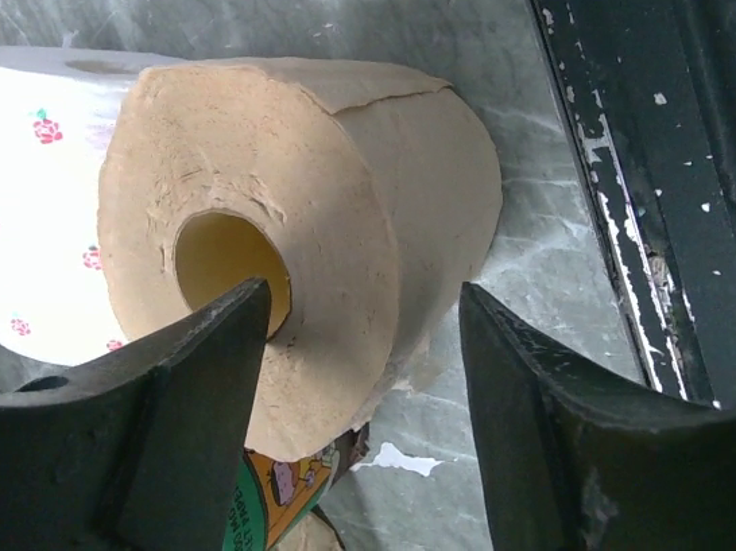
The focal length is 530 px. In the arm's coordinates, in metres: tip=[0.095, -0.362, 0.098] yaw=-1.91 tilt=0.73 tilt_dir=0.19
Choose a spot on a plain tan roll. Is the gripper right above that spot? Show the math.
Plain tan roll: pixel (306, 228)
Where the gripper would land: (389, 297)
Error right in the picture ≈ -0.012 m
Error up in the picture ≈ 0.023 m
Picture right, in the arm's axes = (cos(yaw), sin(yaw)) = (cos(-1.91), sin(-1.91)) = (-0.333, -0.943)
Picture up, in the arm's axes = (-sin(yaw), cos(yaw)) = (0.943, -0.333)
Move = error right × picture right + error up × picture up = -0.012 × (-0.333, -0.943) + 0.023 × (0.943, -0.333) = (0.026, 0.004) m
Goal = tip + move = (0.095, -0.362) + (0.026, 0.004) = (0.121, -0.358) m
Distance to move = √(0.026² + 0.004²) = 0.026 m
Lined up (within 0.02 m)? 0.026 ≥ 0.02, so no
